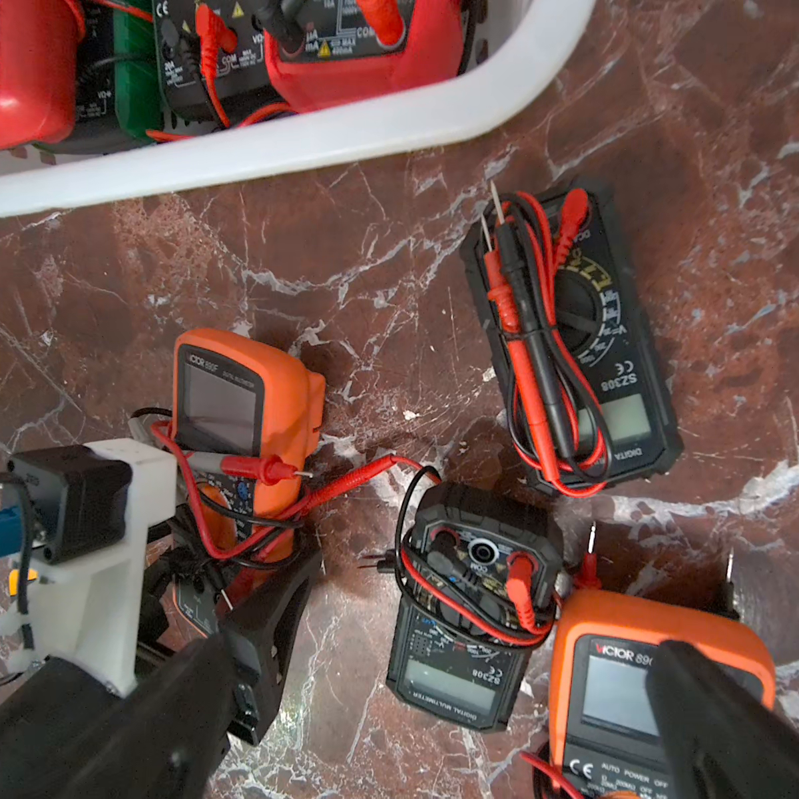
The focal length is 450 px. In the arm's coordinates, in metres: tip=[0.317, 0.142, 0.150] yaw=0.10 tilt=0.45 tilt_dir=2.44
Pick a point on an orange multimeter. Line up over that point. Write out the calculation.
Orange multimeter: pixel (244, 409)
Going straight down, the gripper lands at: (529, 468)
Error right in the image: about -0.126 m
Error up in the image: about 0.030 m
Image right, in the arm's axes = (cos(yaw), sin(yaw)) = (cos(0.10), sin(0.10)) = (0.995, 0.100)
Image up, in the arm's axes = (-sin(yaw), cos(yaw)) = (-0.100, 0.995)
Move = error right * image right + error up * image up = -0.126 * (0.995, 0.100) + 0.030 * (-0.100, 0.995) = (-0.128, 0.017) m
New position = tip + move = (0.317, 0.142) + (-0.128, 0.017) = (0.189, 0.159) m
Length of the move = sqrt((-0.128)^2 + 0.017^2) = 0.129 m
Already lined up (within 0.02 m)? 0.129 >= 0.02, so no
